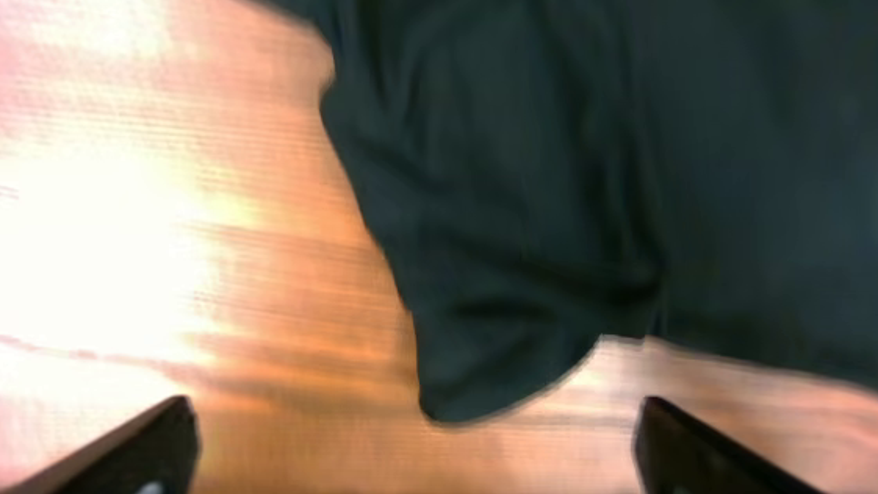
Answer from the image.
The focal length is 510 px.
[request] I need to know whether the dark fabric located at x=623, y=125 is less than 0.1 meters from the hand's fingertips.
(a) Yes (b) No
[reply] b
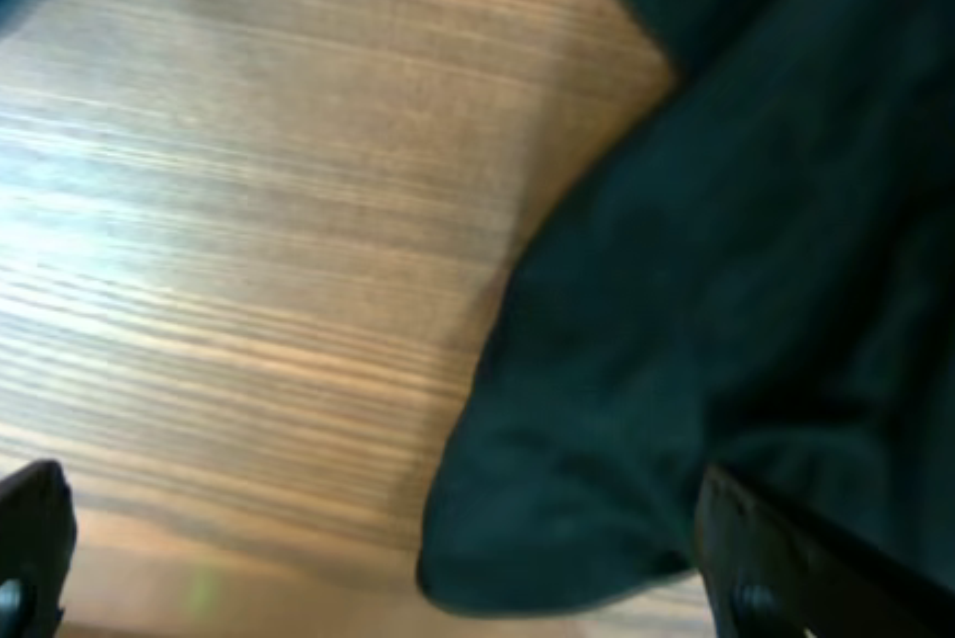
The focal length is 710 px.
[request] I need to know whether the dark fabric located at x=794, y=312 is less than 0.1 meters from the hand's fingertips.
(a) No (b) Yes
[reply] a
